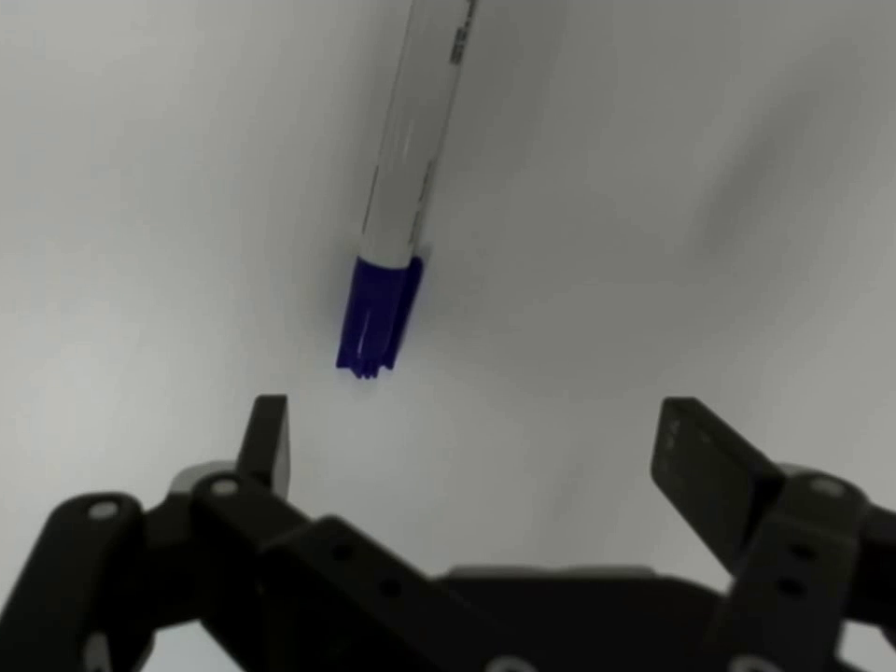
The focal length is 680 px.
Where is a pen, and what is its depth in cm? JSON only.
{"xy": [401, 187], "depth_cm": 19.5}
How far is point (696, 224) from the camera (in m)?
0.207
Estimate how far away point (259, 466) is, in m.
0.125
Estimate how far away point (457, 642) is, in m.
0.074
